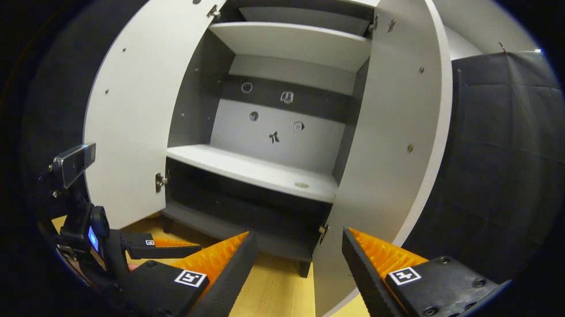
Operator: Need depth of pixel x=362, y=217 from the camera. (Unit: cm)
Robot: approximately 24.1 cm
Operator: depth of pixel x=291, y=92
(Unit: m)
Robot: approximately 0.611 m
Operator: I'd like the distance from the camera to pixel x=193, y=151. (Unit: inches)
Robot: approximately 19.8 in
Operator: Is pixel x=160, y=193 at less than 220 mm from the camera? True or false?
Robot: false
